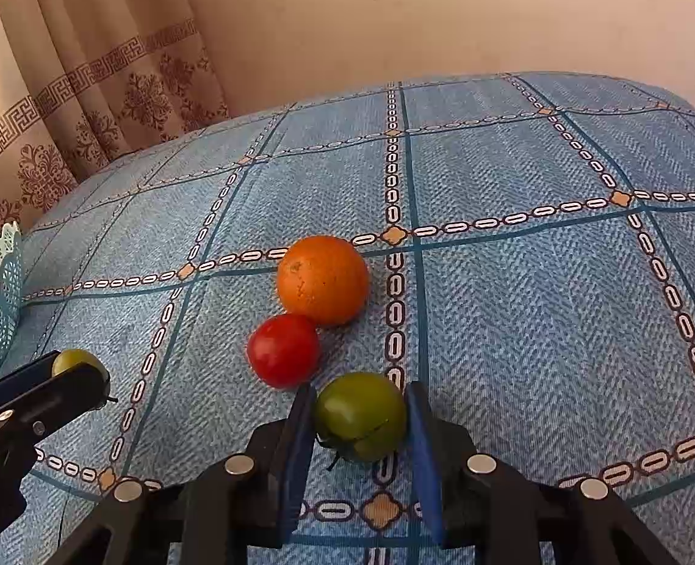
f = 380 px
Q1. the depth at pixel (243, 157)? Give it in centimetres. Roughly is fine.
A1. 31 centimeters.

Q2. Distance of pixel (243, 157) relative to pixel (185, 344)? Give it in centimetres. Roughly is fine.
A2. 19 centimeters.

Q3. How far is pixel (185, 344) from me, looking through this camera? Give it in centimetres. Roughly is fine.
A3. 18 centimeters.

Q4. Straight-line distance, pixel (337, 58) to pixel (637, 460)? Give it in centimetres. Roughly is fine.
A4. 105 centimeters.

